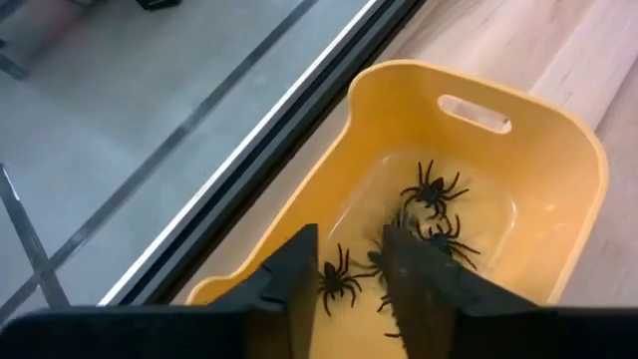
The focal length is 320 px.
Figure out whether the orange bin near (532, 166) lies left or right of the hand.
Looks like right.
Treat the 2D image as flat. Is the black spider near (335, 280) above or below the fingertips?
The black spider near (335, 280) appears below the fingertips in the 2D image.
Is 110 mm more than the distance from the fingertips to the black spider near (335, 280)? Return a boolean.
True
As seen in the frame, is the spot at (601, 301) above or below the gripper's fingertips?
In the frame, the spot at (601, 301) is below the gripper's fingertips.
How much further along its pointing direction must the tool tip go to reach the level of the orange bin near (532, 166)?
3.5 cm or so.
